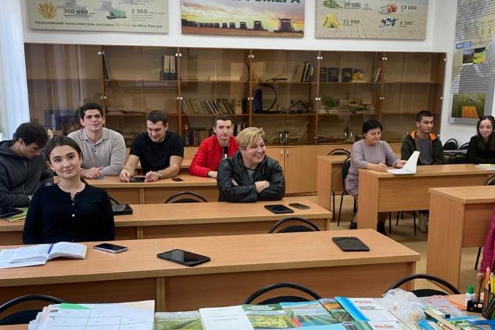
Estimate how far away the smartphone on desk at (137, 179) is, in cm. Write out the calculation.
Edge pixels: (129, 179), (145, 179)
True span: about 14.7 cm
Span in the image = 145 - 129 = 16 px
Focal length: about 430 px
Depth = focal length * true span / span in the image = 430 * 14.7 / 16 = 395.1 cm
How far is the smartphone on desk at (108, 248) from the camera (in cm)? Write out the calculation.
Edge pixels: (94, 245), (125, 251)
True span: about 16.8 cm
Span in the image = sqrt((125 - 94)^2 + (251 - 245)^2) = 32 px
Depth = focal length * true span / span in the image = 430 * 16.8 / 32 = 225.8 cm
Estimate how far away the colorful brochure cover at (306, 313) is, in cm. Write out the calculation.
Edge pixels: (280, 304), (339, 322)
True span: about 22.3 cm
Span in the image = sqrt((339 - 280)^2 + (322 - 304)^2) = 62 px
Depth = focal length * true span / span in the image = 430 * 22.3 / 62 = 154.7 cm
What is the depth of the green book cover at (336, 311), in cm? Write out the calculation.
Edge pixels: (318, 301), (354, 320)
True span: about 15.0 cm
Span in the image = sqrt((354 - 318)^2 + (320 - 301)^2) = 41 px
Depth = focal length * true span / span in the image = 430 * 15.0 / 41 = 157.3 cm
